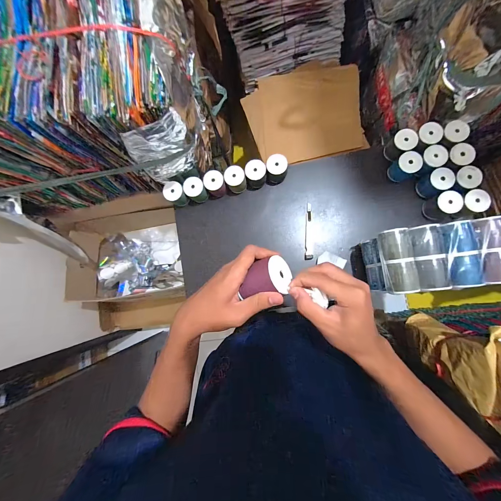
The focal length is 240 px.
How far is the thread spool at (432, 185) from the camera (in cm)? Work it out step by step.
Edges: (416, 192), (454, 173)
True span ≈ 10.9 cm
Span in pixels = √((454 − 416)² + (192 − 173)²) = 42 px
Depth = focal length × true span ÷ span in pixels = 240 × 10.9 ÷ 42 = 62.3 cm
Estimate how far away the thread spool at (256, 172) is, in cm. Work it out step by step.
Edges: (255, 159), (255, 189)
True span ≈ 8.6 cm
Span in pixels = 189 − 159 = 30 px
Depth = focal length × true span ÷ span in pixels = 240 × 8.6 ÷ 30 = 68.8 cm
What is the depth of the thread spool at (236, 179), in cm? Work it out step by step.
Edges: (235, 165), (235, 194)
True span ≈ 8.2 cm
Span in pixels = 194 − 165 = 29 px
Depth = focal length × true span ÷ span in pixels = 240 × 8.2 ÷ 29 = 67.9 cm
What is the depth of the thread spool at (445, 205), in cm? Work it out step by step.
Edges: (423, 216), (462, 196)
True span ≈ 11.0 cm
Span in pixels = √((462 − 423)² + (216 − 196)²) = 44 px
Depth = focal length × true span ÷ span in pixels = 240 × 11.0 ÷ 44 = 60.0 cm
